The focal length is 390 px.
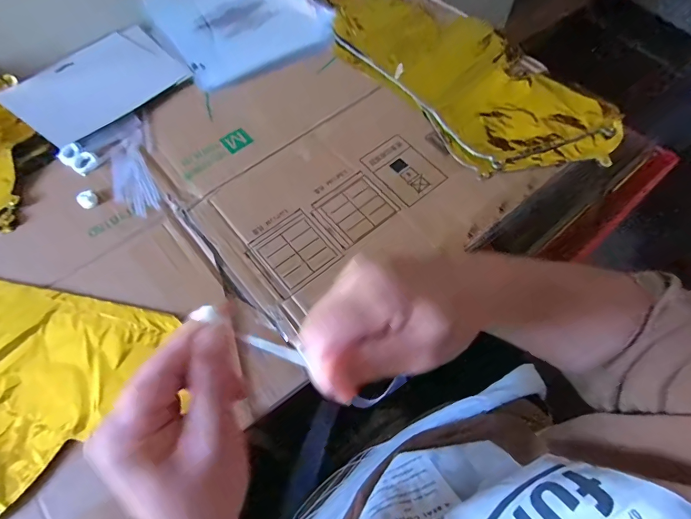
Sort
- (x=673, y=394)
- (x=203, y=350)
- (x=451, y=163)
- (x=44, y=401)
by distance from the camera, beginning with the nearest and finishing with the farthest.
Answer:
(x=203, y=350) < (x=673, y=394) < (x=44, y=401) < (x=451, y=163)

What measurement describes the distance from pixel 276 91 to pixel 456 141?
0.251 meters

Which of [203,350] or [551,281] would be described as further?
[551,281]

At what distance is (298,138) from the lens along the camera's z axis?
0.512 m

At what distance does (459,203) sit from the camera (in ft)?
1.502

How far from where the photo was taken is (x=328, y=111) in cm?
53.0

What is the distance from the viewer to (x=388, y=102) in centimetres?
53.1

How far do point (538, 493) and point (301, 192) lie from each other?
36.8cm

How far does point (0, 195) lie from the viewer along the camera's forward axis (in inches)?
18.07

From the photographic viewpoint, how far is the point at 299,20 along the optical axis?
61.7cm

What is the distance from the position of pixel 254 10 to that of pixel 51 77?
30.7 centimetres

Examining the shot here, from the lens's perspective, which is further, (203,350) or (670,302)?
(670,302)

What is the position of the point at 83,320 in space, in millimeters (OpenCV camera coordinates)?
(-264, 62, 385)

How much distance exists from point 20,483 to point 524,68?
0.744 m

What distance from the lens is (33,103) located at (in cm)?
51.9

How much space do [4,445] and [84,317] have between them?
0.124 m

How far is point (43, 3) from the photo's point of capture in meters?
0.579

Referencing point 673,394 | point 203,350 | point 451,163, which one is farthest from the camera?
point 451,163

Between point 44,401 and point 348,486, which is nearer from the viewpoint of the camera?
point 44,401

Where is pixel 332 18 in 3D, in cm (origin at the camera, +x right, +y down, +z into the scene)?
(-2.1, -36.1, 61.0)

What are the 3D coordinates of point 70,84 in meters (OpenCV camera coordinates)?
(-0.378, -0.238, 0.547)

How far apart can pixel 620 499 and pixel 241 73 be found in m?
0.612

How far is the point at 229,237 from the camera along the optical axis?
436mm
